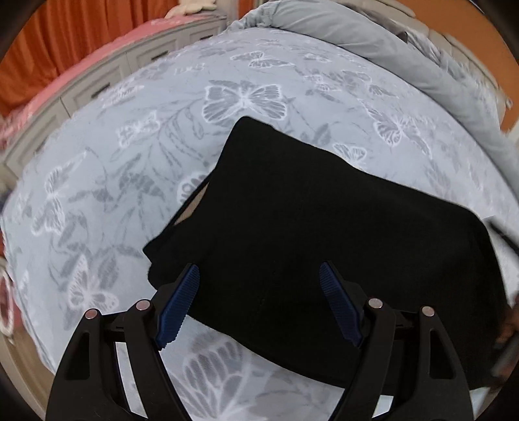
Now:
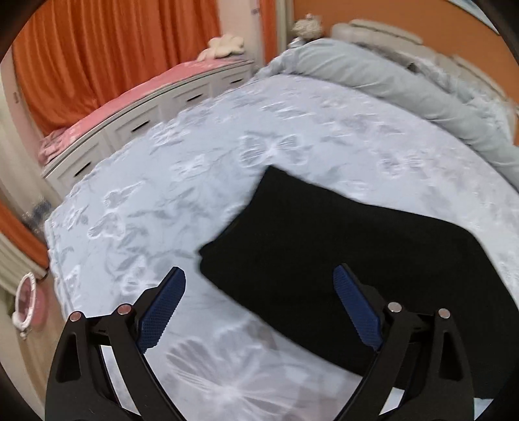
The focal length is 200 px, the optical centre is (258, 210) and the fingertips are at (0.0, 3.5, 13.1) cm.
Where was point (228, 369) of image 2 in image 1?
[206, 401]
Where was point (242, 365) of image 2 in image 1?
[220, 396]
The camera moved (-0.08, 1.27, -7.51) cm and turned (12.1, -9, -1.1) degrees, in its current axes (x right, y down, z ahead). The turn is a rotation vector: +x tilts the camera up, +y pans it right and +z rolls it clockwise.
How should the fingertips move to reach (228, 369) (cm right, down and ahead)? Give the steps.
Match in image 1: (206, 401)
Lens distortion: too large to triangulate
Depth by eye ≈ 14.4 cm
Right of the camera ≈ -2.8 cm
Down from the camera ≈ 15.2 cm
From the fingertips = (right, down, depth) - fingertips = (-2.8, 15.2, 14.4) - (0.0, 3.5, 13.1) = (-2.8, 11.7, 1.3) cm
Between the fingers? no
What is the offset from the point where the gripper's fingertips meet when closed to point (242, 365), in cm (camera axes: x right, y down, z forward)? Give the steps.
Match in image 1: (220, 396)
Lens distortion: too large to triangulate
Depth by eye ≈ 14.7 cm
Right of the camera ≈ -1.5 cm
Down from the camera ≈ 14.8 cm
From the fingertips = (right, down, depth) - fingertips = (-1.5, 14.8, 14.7) - (0.0, 3.5, 13.1) = (-1.5, 11.3, 1.6) cm
Between the fingers? no
